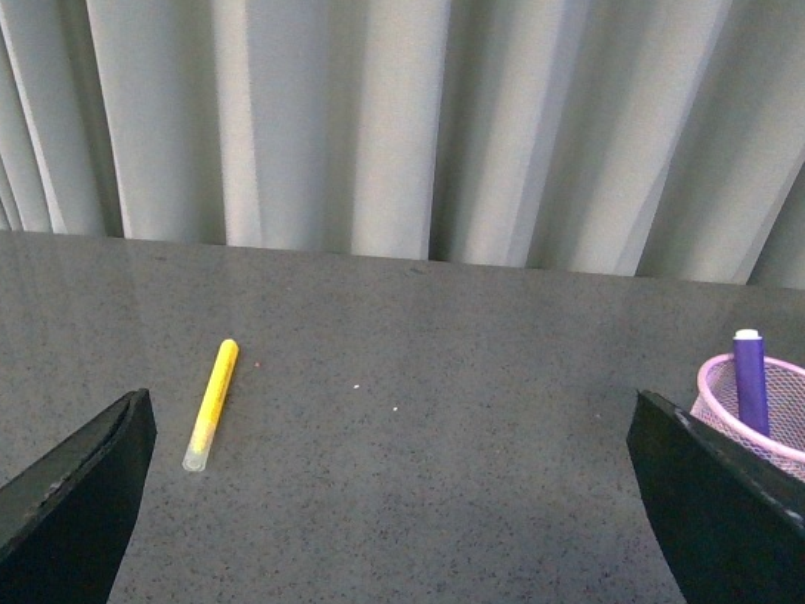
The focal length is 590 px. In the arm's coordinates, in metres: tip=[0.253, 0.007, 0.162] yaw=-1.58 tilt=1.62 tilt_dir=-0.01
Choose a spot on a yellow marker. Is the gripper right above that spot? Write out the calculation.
Yellow marker: at (195, 458)
Going straight down, the gripper lands: below the picture
Error right in the picture ≈ -0.097 m
Error up in the picture ≈ 0.230 m
Picture right, in the arm's axes = (cos(yaw), sin(yaw)) = (cos(-1.58), sin(-1.58)) = (-0.009, -1.000)
Picture up, in the arm's axes = (-sin(yaw), cos(yaw)) = (1.000, -0.009)
Move = error right × picture right + error up × picture up = -0.097 × (-0.009, -1.000) + 0.230 × (1.000, -0.009) = (0.231, 0.095) m
New position = tip + move = (0.253, 0.007) + (0.231, 0.095) = (0.484, 0.102) m
Distance to move = √(0.231² + 0.095²) = 0.250 m
Lined up (within 0.02 m)? 0.250 ≥ 0.02, so no
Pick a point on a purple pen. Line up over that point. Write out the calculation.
Purple pen: at (748, 341)
Going straight down, the gripper lands: below the picture
Error right in the picture ≈ 0.256 m
Error up in the picture ≈ 0.230 m
Picture right, in the arm's axes = (cos(yaw), sin(yaw)) = (cos(-1.58), sin(-1.58)) = (-0.009, -1.000)
Picture up, in the arm's axes = (-sin(yaw), cos(yaw)) = (1.000, -0.009)
Move = error right × picture right + error up × picture up = 0.256 × (-0.009, -1.000) + 0.230 × (1.000, -0.009) = (0.228, -0.258) m
New position = tip + move = (0.253, 0.007) + (0.228, -0.258) = (0.481, -0.251) m
Distance to move = √(0.228² + (-0.258)²) = 0.344 m
Lined up already (within 0.02 m)? 0.344 ≥ 0.02, so no
